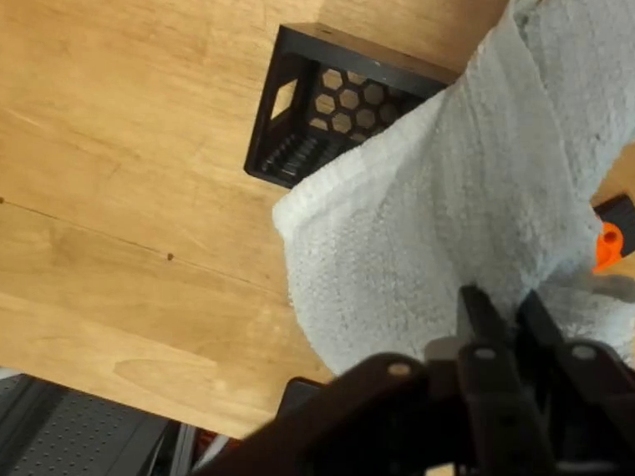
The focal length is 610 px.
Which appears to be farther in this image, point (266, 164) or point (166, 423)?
point (166, 423)

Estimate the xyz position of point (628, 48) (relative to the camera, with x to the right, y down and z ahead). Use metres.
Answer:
(0.084, -0.051, 0.157)

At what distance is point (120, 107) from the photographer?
0.466 metres

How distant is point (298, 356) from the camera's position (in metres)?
0.514

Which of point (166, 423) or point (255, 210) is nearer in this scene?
point (255, 210)

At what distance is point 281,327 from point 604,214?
0.266 metres

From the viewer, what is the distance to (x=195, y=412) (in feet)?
1.797

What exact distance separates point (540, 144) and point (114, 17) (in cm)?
37.2

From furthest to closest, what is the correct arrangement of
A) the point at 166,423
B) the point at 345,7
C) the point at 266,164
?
the point at 166,423
the point at 345,7
the point at 266,164

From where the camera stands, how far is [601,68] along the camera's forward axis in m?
0.159

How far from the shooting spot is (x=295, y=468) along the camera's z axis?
3.65 inches

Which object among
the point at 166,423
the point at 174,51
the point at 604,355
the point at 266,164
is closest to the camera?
the point at 604,355

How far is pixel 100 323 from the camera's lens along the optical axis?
1.741 feet

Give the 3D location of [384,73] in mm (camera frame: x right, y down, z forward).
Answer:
(33, -81, 300)

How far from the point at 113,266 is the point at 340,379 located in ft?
1.401

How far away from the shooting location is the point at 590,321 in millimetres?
157

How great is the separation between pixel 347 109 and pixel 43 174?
0.238 m

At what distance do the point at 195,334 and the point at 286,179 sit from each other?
9.07 inches

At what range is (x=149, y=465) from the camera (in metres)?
1.407

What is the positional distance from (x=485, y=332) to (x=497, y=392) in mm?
33

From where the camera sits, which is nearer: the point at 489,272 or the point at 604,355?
the point at 604,355

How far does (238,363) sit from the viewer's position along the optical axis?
0.525 meters

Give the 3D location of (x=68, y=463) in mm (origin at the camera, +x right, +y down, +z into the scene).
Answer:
(-465, 426, 1213)
